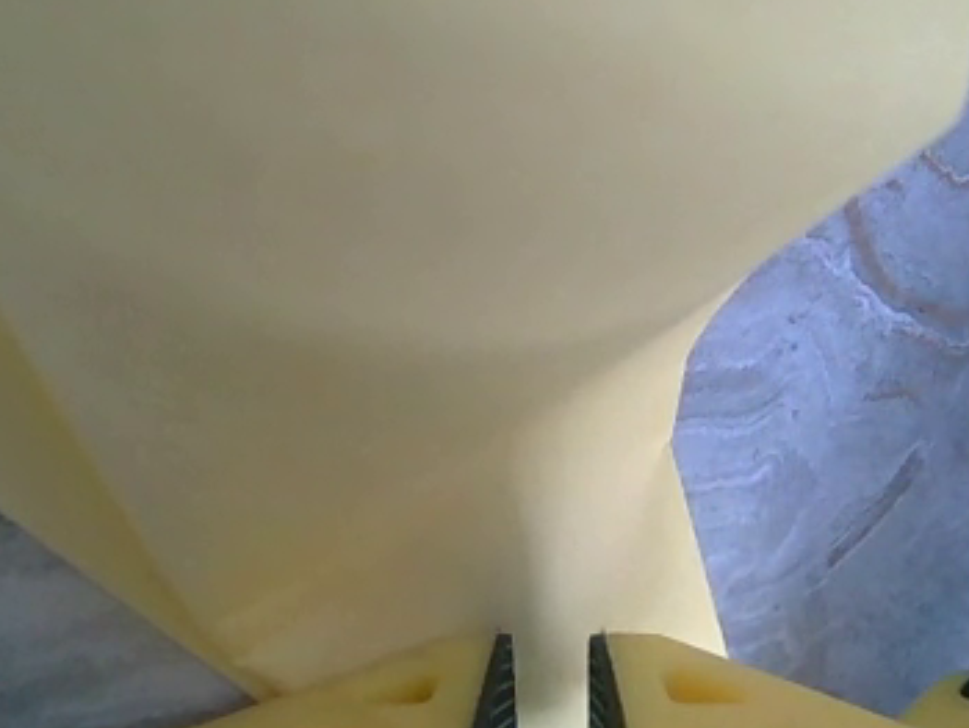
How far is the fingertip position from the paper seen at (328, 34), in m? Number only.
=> 0.06
